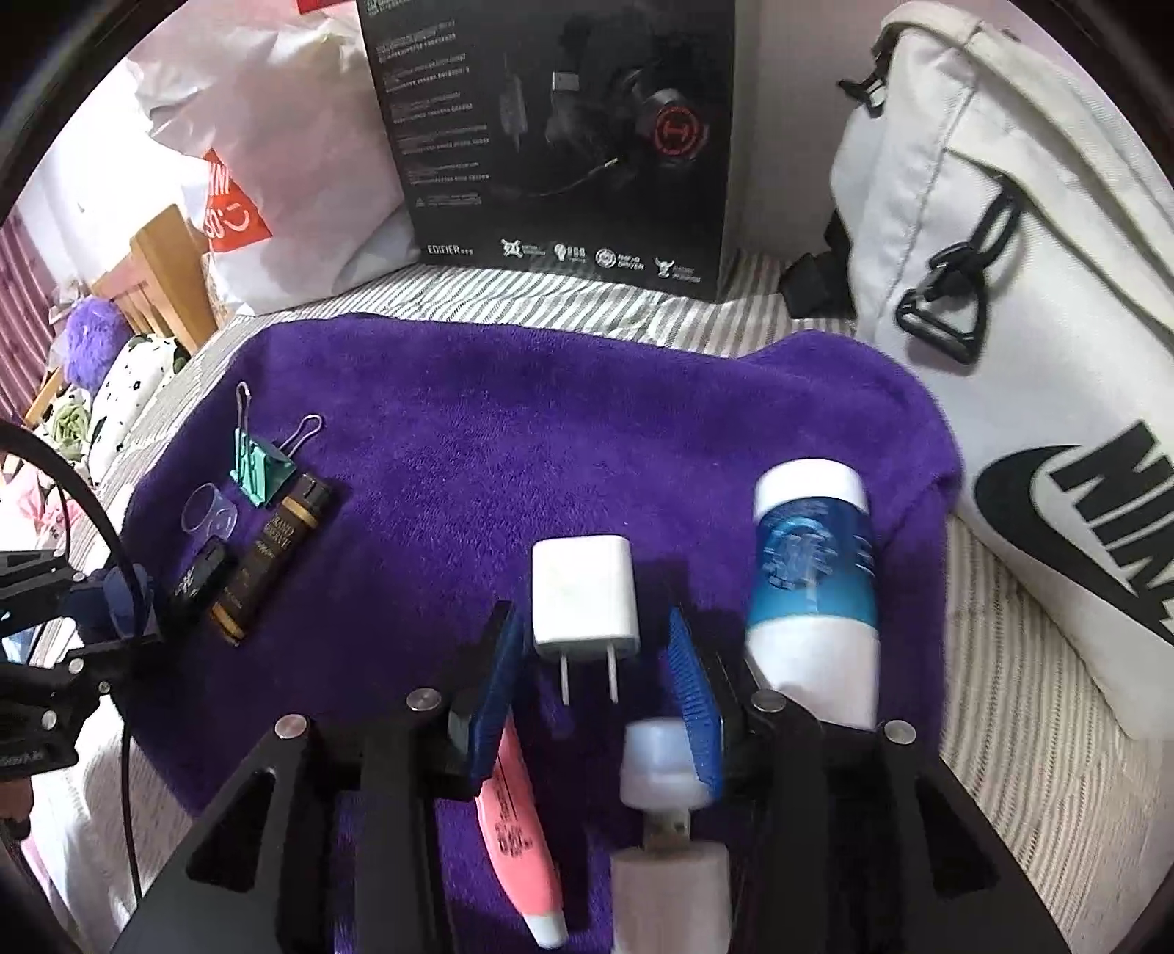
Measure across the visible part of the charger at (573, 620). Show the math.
Real span: about 2.6 cm
Opposite edges: (533, 623), (636, 617)
Apparent span = sqrt((636 - 533)^2 + (623 - 617)^2) = 103 px
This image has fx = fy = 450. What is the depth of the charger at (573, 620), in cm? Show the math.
Distance = focal length * real span / apparent span = 450 * 2.6 / 103 = 11.4 cm
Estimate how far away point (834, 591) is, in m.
0.10
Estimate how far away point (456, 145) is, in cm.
19.3
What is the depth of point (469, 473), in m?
0.17
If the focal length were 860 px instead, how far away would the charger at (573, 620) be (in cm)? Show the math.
Distance = focal length * real span / apparent span = 860 * 2.6 / 103 = 21.7 cm
